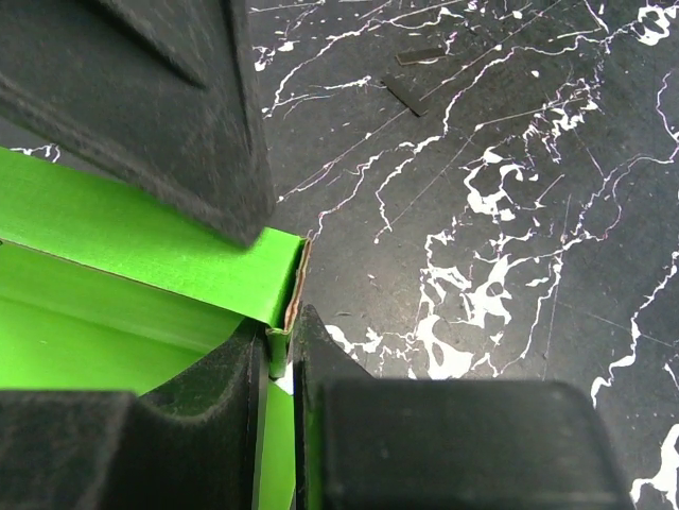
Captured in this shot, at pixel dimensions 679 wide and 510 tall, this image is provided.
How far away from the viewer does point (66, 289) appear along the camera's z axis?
173 millimetres

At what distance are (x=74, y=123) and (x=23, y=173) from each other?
4.8 centimetres

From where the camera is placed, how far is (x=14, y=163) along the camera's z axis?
106 millimetres

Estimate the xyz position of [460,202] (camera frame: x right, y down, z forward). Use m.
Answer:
(0.059, -0.026, 0.230)

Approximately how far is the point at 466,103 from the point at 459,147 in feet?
0.101

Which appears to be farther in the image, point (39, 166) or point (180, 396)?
point (39, 166)

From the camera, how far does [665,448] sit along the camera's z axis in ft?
0.656

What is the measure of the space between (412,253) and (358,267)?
0.027 m

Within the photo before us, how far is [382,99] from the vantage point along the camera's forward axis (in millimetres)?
247

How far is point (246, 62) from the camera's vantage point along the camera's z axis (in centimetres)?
8.8

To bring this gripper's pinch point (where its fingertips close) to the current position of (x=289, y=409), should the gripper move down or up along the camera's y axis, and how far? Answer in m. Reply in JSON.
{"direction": "down", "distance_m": 0.039}

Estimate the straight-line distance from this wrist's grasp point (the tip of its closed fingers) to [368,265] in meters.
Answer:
0.068

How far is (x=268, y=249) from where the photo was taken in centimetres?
10.8

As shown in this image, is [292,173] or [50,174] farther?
[292,173]

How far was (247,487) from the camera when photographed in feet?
0.294

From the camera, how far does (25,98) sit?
0.065 meters

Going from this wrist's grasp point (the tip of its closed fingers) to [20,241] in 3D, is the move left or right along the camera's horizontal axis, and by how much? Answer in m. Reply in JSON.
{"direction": "left", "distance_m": 0.054}

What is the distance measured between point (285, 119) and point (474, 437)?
0.216m

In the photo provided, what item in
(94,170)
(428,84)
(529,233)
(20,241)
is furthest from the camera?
(428,84)

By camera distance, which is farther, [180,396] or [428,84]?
[428,84]

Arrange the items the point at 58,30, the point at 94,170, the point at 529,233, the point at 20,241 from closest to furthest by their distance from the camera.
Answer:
the point at 58,30, the point at 20,241, the point at 94,170, the point at 529,233

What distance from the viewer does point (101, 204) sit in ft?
0.345

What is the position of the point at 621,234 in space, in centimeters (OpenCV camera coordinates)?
(14.2, -1.0, 24.2)

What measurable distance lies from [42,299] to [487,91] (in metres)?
0.245

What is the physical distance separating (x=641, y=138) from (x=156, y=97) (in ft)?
0.932

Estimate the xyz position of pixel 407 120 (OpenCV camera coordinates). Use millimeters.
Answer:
(35, -70, 245)

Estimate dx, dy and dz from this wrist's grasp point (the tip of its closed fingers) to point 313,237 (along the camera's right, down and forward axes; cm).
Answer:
(0.7, -2.7, 5.8)
